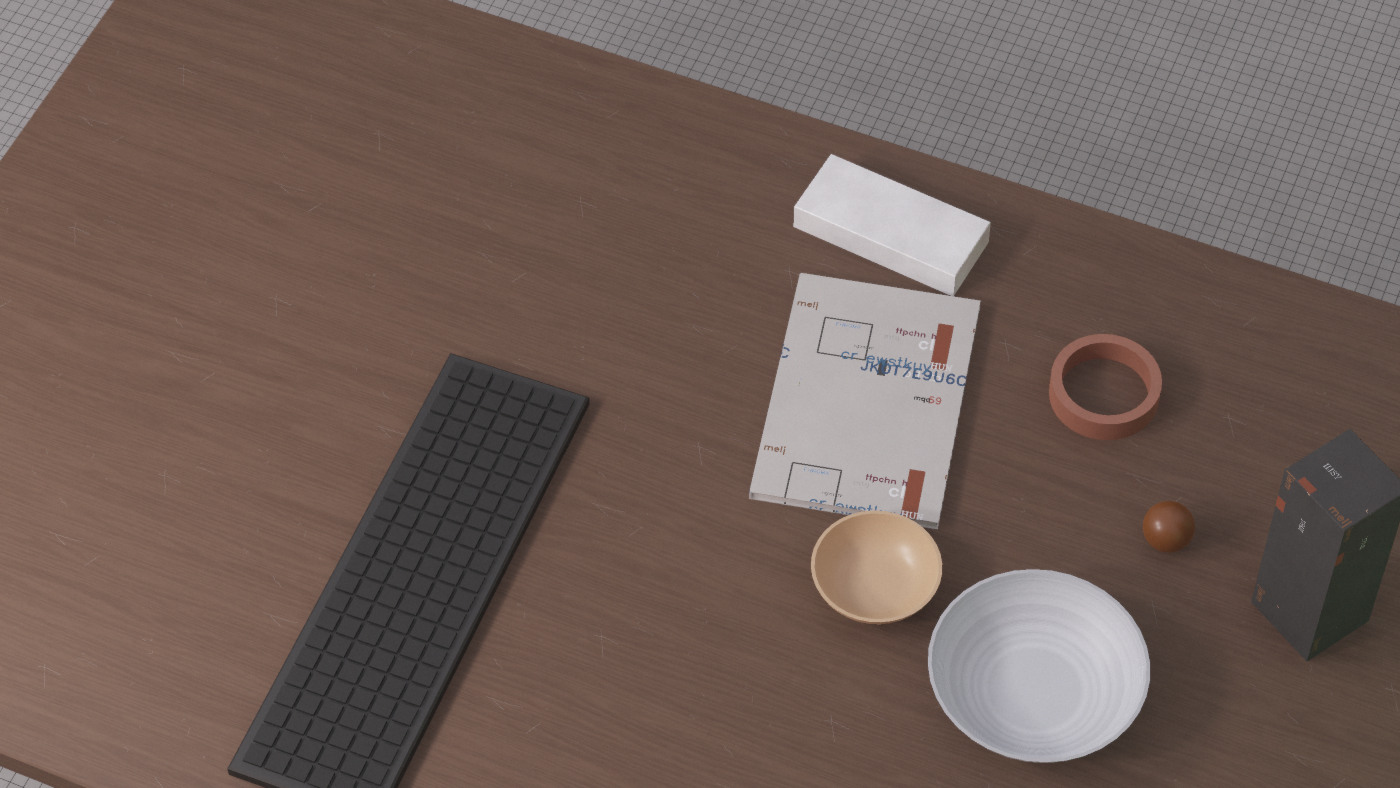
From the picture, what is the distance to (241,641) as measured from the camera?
2.601 metres

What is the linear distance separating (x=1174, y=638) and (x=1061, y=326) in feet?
1.060

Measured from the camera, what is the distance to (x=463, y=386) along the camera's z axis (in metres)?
2.728

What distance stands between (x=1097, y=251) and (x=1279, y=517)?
0.407m

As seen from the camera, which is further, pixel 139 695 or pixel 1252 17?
pixel 1252 17

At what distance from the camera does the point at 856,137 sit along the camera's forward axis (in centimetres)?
289.9

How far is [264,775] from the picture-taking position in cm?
251.5

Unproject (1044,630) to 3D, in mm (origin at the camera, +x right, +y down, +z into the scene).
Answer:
(280, 192, 2590)

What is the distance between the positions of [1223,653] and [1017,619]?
169mm

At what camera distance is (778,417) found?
270.9cm

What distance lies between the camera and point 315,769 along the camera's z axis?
2.514 metres

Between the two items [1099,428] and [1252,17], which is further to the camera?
[1252,17]

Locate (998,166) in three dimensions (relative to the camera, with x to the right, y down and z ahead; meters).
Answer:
(0.360, -0.274, 3.836)

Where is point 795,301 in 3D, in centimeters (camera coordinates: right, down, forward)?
(8.3, -8.1, 277.9)

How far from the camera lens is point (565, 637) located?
2.600 meters

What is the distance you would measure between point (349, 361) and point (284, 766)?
40.6 centimetres

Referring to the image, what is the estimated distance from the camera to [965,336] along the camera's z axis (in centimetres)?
275.6

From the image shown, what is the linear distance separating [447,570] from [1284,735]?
69.1 cm

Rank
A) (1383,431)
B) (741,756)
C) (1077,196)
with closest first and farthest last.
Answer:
(741,756)
(1383,431)
(1077,196)

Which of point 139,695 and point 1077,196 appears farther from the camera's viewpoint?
point 1077,196

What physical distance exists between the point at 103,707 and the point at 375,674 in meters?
0.222

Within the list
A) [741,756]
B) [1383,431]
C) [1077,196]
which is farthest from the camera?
[1077,196]

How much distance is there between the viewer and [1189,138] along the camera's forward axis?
3.858m
